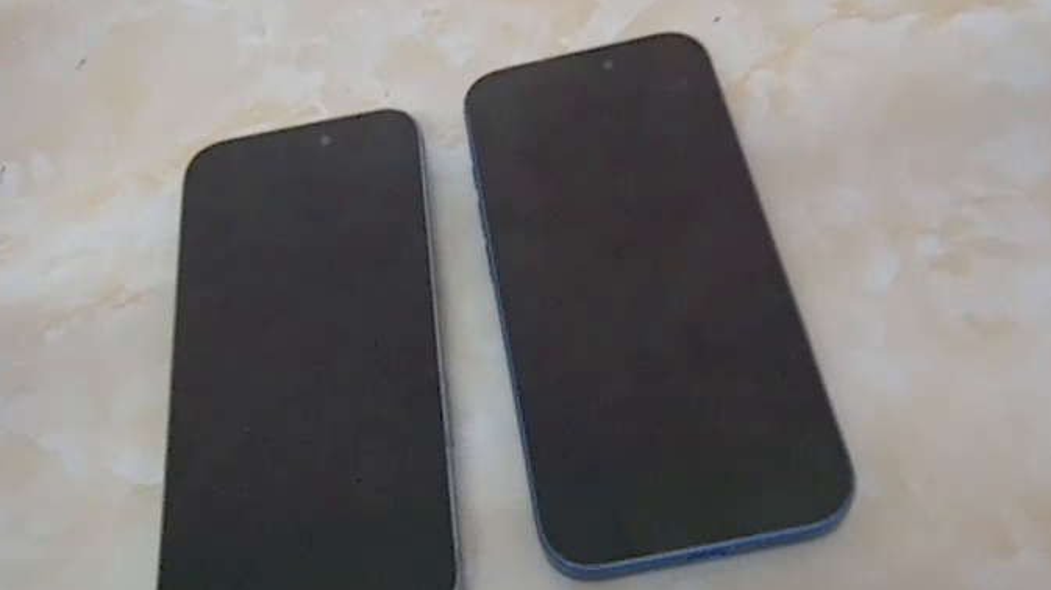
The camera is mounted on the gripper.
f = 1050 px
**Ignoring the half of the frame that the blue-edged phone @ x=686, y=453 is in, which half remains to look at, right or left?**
left

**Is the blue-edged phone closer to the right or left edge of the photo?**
right

